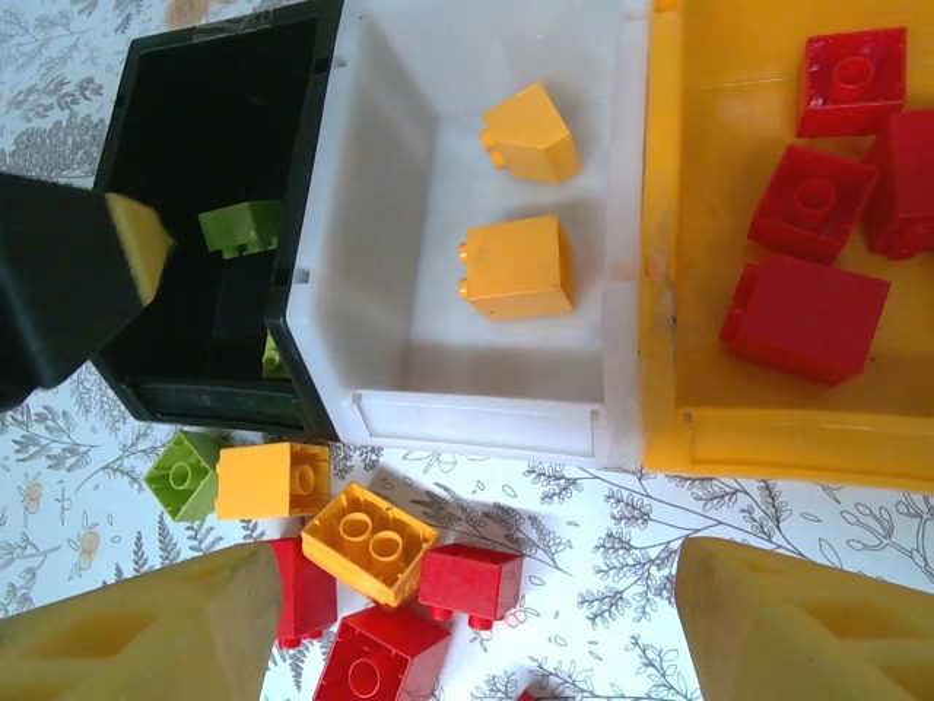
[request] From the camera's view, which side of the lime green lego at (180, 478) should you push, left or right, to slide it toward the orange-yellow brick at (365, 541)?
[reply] left
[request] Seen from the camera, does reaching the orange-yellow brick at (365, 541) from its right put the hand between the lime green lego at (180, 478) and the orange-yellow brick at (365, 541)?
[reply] no
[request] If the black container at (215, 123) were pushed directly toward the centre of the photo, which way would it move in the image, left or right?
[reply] right
